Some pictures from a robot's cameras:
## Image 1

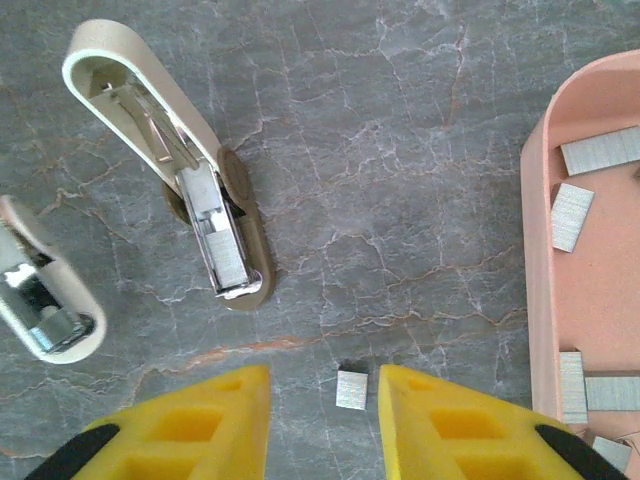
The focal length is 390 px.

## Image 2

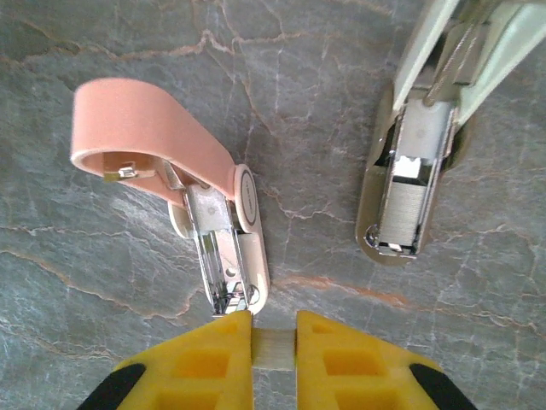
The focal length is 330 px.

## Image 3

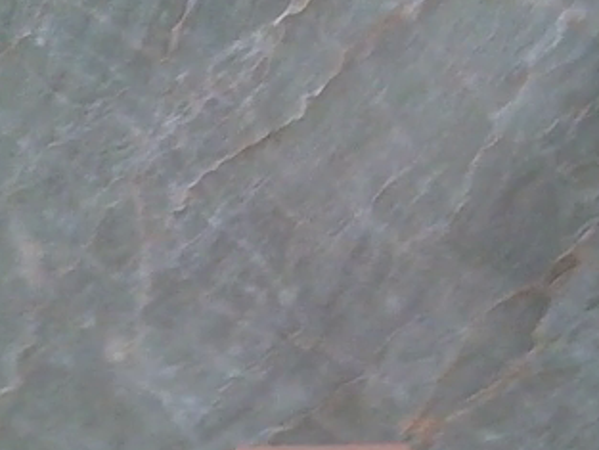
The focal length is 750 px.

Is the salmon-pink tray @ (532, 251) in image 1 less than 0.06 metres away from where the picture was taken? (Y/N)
N
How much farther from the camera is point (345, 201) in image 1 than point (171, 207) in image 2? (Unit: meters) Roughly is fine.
0.04 metres
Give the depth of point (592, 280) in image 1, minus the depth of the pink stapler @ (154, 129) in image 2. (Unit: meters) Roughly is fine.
0.07 metres
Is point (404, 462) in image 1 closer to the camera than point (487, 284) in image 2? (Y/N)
Y
